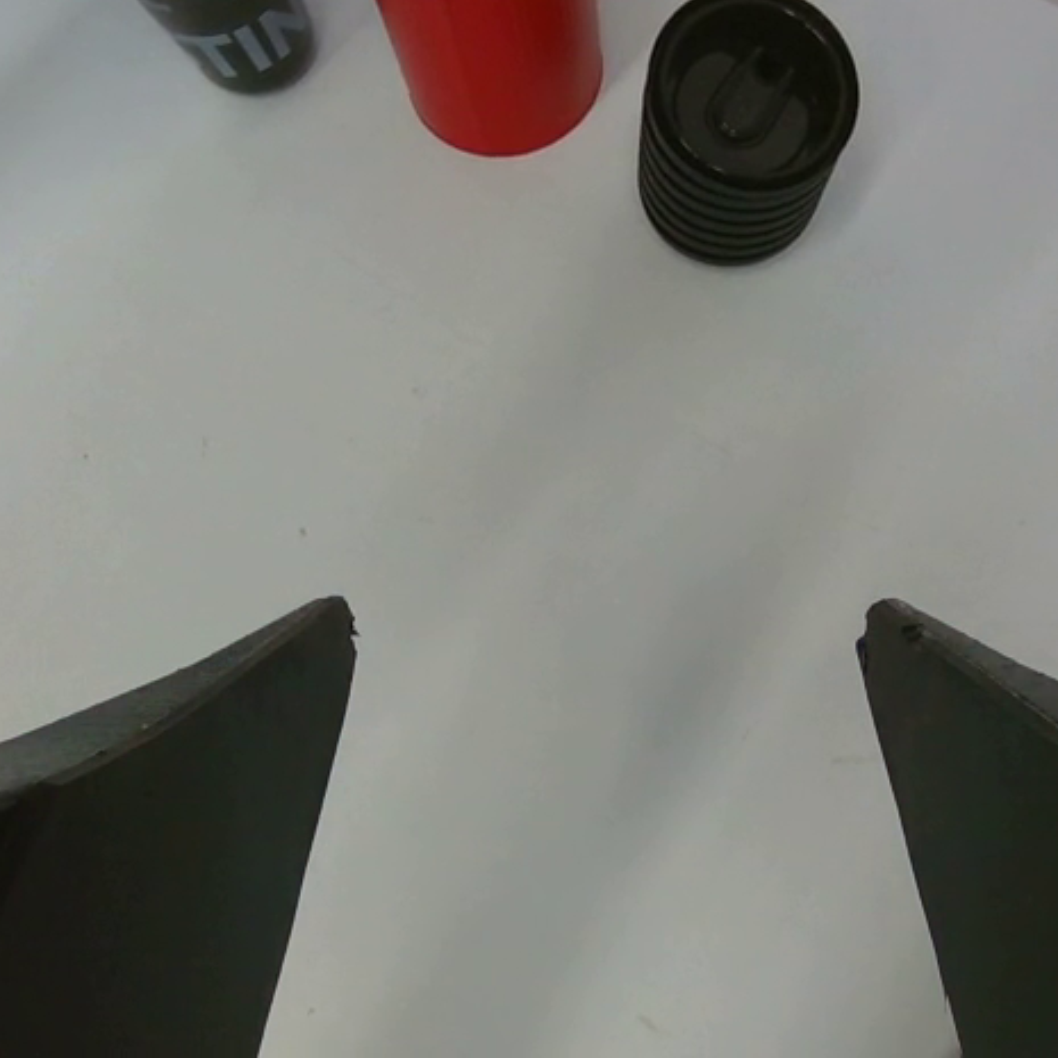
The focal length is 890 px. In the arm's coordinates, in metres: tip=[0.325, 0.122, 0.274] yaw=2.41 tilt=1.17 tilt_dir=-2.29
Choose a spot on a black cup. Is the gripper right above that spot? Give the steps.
Black cup: pixel (215, 17)
Going straight down, the gripper lands at: (634, 718)
Offset right in the image ≈ -0.190 m
Offset up in the image ≈ 0.318 m
Image right, in the arm's axes = (cos(yaw), sin(yaw)) = (cos(2.41), sin(2.41)) = (-0.744, 0.668)
Image up, in the arm's axes = (-sin(yaw), cos(yaw)) = (-0.668, -0.744)
Move = offset right · image right + offset up · image up = -0.190 · (-0.744, 0.668) + 0.318 · (-0.668, -0.744) = (-0.071, -0.364) m
New position = tip + move = (0.325, 0.122) + (-0.071, -0.364) = (0.254, -0.242) m
Distance to move = √((-0.071)² + (-0.364)²) = 0.371 m
Lined up (within 0.02 m)? 0.371 ≥ 0.02, so no
